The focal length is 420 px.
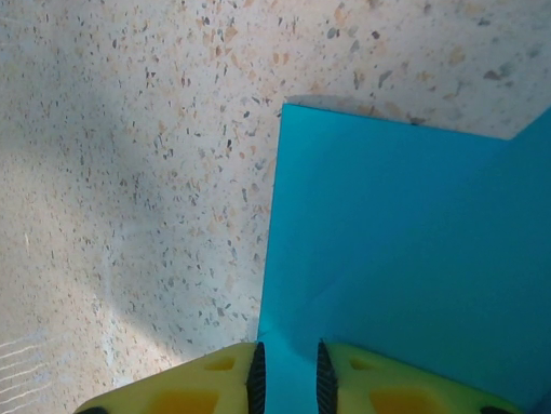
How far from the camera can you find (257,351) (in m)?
0.09

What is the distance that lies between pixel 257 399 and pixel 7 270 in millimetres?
351

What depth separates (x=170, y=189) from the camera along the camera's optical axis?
141 mm

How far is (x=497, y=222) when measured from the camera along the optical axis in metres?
0.07

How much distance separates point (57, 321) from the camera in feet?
0.87

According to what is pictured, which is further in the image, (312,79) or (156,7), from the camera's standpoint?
(156,7)

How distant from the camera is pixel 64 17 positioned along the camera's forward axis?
0.19 meters

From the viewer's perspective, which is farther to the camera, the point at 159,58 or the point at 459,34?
the point at 159,58

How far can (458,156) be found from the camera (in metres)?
0.07

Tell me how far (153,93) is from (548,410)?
0.432 feet

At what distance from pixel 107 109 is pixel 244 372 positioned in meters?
0.13

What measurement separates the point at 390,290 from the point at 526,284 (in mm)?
24

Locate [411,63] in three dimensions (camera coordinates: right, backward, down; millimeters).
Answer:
(24, -73, -25)

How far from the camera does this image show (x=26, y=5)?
0.23 metres

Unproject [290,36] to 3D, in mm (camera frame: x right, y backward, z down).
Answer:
(3, -93, -38)

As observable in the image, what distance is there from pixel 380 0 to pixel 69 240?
0.20 meters

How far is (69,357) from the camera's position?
25.6cm

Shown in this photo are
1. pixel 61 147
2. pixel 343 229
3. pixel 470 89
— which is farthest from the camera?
pixel 61 147

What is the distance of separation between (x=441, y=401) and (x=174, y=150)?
0.338 ft

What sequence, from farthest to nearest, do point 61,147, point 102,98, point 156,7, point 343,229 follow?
point 61,147 → point 102,98 → point 156,7 → point 343,229

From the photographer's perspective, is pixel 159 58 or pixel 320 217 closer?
pixel 320 217

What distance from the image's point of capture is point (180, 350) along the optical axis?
149mm

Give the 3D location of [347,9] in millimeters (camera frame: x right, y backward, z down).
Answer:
(14, -81, -38)
